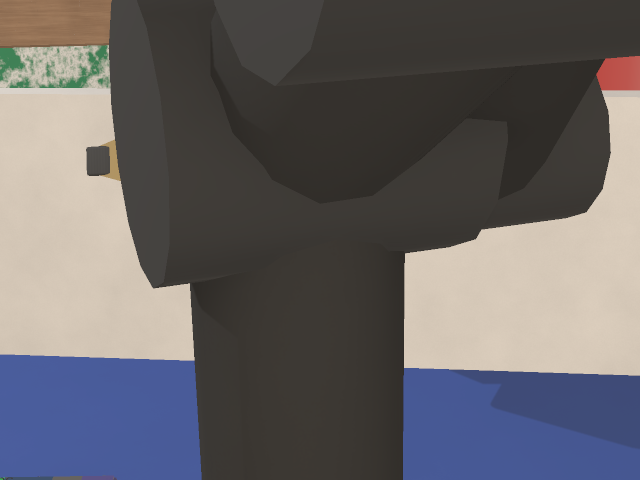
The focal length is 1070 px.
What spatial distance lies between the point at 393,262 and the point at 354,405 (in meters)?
0.038

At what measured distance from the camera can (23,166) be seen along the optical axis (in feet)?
2.260

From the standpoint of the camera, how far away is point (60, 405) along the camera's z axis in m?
0.540

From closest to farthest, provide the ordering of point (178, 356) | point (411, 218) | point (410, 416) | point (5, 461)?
point (411, 218) < point (5, 461) < point (410, 416) < point (178, 356)

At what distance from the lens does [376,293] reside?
270 mm

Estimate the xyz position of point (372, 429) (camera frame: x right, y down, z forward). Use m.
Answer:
(0.014, 0.050, 0.282)

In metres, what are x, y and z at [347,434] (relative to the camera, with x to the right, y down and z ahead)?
(0.007, 0.050, 0.277)

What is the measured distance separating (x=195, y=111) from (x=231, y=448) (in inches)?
3.84

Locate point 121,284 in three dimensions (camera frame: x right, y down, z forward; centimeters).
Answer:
(-13.1, 2.9, 70.8)

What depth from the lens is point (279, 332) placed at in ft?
0.869

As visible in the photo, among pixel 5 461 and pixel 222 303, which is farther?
pixel 5 461

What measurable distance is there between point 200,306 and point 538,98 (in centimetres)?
10.3

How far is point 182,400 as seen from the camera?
0.543m

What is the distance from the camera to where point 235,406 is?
0.909ft

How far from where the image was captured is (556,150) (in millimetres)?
430

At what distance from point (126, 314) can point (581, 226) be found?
300 millimetres

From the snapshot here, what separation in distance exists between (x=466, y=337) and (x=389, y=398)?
415 millimetres

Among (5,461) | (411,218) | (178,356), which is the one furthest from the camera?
(178,356)

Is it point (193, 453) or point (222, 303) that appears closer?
point (222, 303)

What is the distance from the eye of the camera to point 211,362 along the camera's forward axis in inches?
11.01

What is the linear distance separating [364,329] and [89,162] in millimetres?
402

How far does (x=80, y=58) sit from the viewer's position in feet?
12.393

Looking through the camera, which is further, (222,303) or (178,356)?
(178,356)
